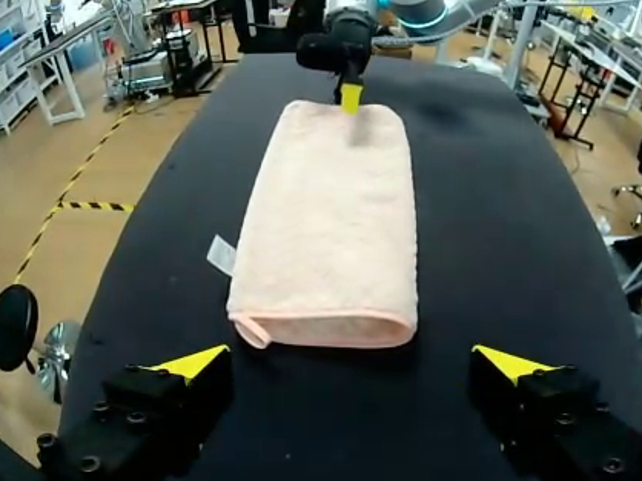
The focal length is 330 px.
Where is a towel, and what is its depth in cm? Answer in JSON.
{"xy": [332, 232], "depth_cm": 31.4}
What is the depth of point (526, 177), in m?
0.454
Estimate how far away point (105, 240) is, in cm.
118.8
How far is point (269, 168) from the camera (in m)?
0.369
